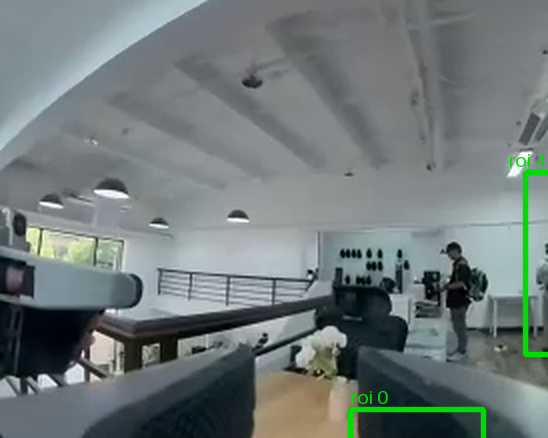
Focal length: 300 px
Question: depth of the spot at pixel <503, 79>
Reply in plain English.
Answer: Roughly 2.83 m from the viewpoint.

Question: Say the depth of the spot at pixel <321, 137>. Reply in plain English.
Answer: Roughly 5.49 m from the viewpoint.

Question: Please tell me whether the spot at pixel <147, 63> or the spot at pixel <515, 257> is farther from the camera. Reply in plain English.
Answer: That's the spot at pixel <515, 257>.

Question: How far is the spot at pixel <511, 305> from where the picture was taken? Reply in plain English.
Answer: 4.52 m or so.

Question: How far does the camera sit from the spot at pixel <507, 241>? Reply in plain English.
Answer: Depth: 4.86 m.

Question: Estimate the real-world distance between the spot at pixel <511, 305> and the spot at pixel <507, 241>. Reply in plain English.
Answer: Close to 1.24 m.

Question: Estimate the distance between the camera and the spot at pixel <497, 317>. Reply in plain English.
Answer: Somewhere near 4.63 m.

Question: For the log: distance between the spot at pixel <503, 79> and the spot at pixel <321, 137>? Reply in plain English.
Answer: It comes to 3.26 m.

